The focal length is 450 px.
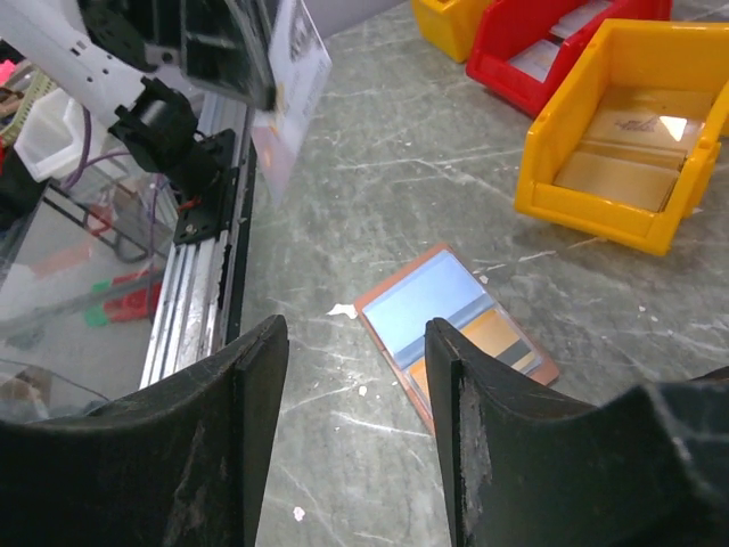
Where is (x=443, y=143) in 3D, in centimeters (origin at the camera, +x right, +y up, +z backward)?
(7.8, 14.1, -49.6)

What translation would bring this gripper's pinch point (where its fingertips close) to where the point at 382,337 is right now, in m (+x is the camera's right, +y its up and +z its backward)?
(0.011, -0.041, -0.238)

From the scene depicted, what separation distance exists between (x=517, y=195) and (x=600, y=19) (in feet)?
0.58

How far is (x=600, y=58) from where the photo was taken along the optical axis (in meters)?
0.38

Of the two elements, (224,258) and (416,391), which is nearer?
(416,391)

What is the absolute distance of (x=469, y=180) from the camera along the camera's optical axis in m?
0.46

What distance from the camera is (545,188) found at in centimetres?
36.2

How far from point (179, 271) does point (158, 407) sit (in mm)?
520

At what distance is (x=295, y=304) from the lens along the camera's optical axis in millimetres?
459

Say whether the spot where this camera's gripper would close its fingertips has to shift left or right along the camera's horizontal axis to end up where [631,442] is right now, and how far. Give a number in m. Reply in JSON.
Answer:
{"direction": "right", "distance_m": 0.024}

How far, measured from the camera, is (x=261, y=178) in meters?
0.59

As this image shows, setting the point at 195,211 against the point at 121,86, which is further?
the point at 195,211

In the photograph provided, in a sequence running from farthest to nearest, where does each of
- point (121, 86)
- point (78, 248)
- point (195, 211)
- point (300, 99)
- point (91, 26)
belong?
point (78, 248) > point (195, 211) > point (121, 86) > point (91, 26) > point (300, 99)

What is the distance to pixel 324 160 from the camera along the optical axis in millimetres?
561

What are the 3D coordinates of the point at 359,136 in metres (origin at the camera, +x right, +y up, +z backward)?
(-0.017, 0.167, -0.559)

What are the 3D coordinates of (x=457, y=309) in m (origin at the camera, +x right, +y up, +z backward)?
(0.070, -0.033, -0.374)

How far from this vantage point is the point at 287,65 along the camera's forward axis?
18.9 centimetres

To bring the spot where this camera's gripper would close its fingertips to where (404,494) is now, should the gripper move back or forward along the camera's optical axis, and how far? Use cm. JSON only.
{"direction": "forward", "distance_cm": 17.8}

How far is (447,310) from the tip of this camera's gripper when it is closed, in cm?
23.8

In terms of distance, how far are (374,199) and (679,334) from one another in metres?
0.31

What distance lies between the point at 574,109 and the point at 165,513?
0.41 m

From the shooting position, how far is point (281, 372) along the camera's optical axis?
0.14 meters

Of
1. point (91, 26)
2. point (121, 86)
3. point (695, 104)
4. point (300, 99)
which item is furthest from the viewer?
point (121, 86)

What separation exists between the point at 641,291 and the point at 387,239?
0.749ft

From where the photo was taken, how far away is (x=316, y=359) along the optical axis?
0.41 metres

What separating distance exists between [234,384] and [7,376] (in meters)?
0.73

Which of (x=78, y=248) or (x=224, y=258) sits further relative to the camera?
(x=78, y=248)
